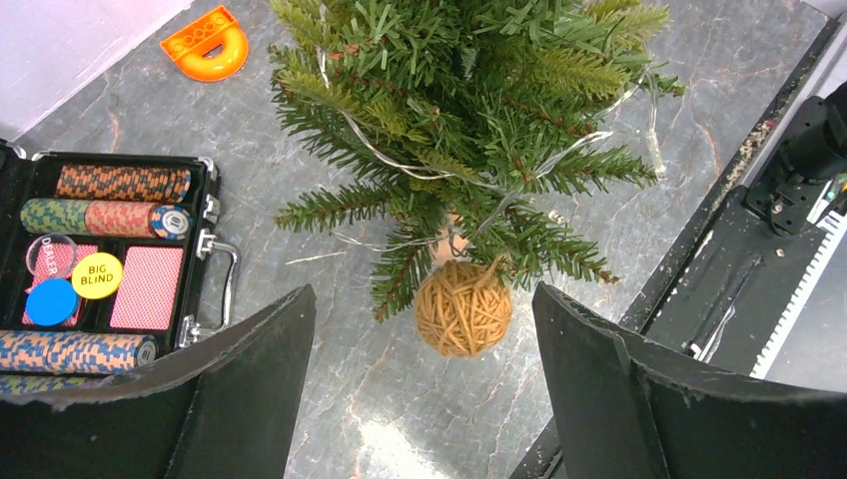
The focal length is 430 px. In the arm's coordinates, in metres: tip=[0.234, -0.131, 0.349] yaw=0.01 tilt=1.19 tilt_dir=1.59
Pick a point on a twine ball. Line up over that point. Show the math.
Twine ball: at (463, 308)
Going straight down, the gripper lands at: (428, 324)
Offset right in the image ≈ 0.018 m
Offset up in the image ≈ 0.007 m
Image right, in the arm's axes = (cos(yaw), sin(yaw)) = (cos(0.01), sin(0.01)) = (1.000, 0.010)
Image up, in the arm's axes = (-sin(yaw), cos(yaw)) = (-0.010, 1.000)
Move = offset right × image right + offset up × image up = 0.018 × (1.000, 0.010) + 0.007 × (-0.010, 1.000) = (0.018, 0.007) m
New position = tip + move = (0.234, -0.131) + (0.018, 0.007) = (0.252, -0.124) m
Distance to move = √(0.018² + 0.007²) = 0.019 m
Lined up before moving (within 0.02 m)? 0.019 < 0.02, so yes
